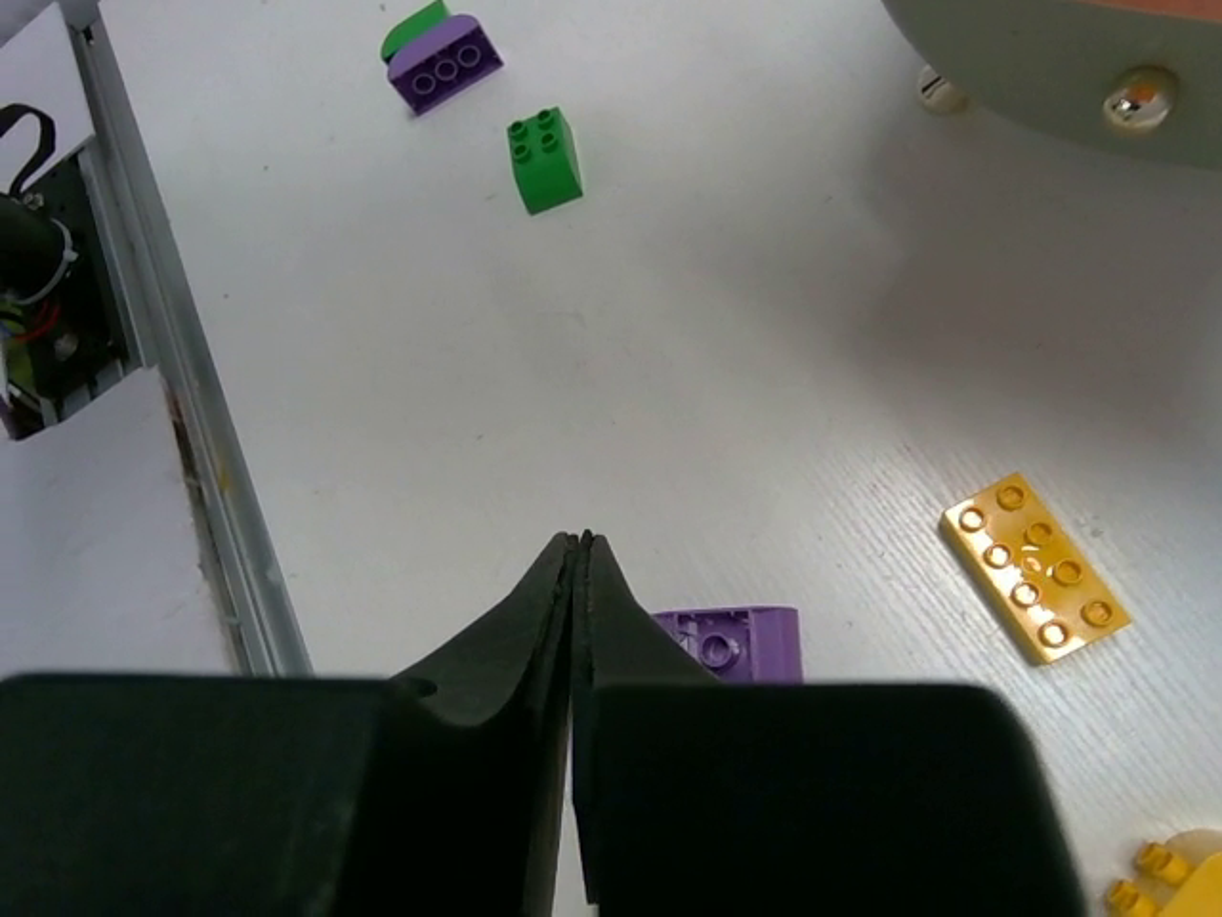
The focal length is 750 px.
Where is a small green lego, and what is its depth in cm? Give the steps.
Location: (541, 142)
Edge pixels: (535, 117), (553, 207)
Apparent size = √((553 − 535)² + (207 − 117)²) = 92 px
Real size ≈ 4.9 cm
Distance = focal length × real size / apparent size = 750 × 4.9 / 92 = 39.9 cm
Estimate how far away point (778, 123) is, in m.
0.377
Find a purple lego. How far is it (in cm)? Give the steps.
Location: (451, 56)
Edge pixels: (398, 89), (484, 36)
Apparent size = √((484 − 398)² + (89 − 36)²) = 101 px
Real size ≈ 6.1 cm
Distance = focal length × real size / apparent size = 750 × 6.1 / 101 = 45.3 cm
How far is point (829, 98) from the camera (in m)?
0.371
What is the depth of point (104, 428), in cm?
47.7
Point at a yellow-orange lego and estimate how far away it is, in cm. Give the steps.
Location: (1003, 533)
Edge pixels: (978, 495), (1085, 644)
Apparent size = √((1085 − 978)² + (644 − 495)²) = 183 px
Real size ≈ 6.2 cm
Distance = focal length × real size / apparent size = 750 × 6.2 / 183 = 25.4 cm
